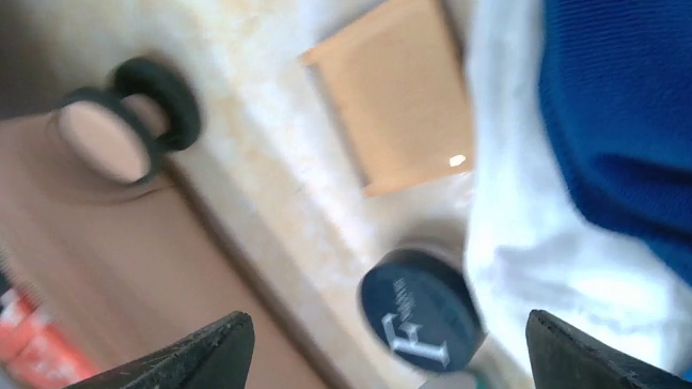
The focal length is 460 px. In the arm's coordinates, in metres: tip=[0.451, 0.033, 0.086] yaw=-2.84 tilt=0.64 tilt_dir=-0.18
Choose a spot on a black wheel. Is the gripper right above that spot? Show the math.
Black wheel: at (142, 77)
Spot straight below the gripper: (459, 251)
Gap right in the picture ≈ -0.188 m
Gap up in the picture ≈ 0.043 m
Picture right, in the arm's axes = (cos(yaw), sin(yaw)) = (cos(-2.84), sin(-2.84)) = (-0.955, -0.297)
Picture up, in the arm's axes = (-sin(yaw), cos(yaw)) = (0.297, -0.955)
Move = gap right · picture right + gap up · picture up = -0.188 · (-0.955, -0.297) + 0.043 · (0.297, -0.955) = (0.192, 0.015) m
Goal = tip + move = (0.451, 0.033) + (0.192, 0.015) = (0.643, 0.048) m
Distance to move = √(0.192² + 0.015²) = 0.193 m
Lined up (within 0.02 m)? 0.193 ≥ 0.02, so no
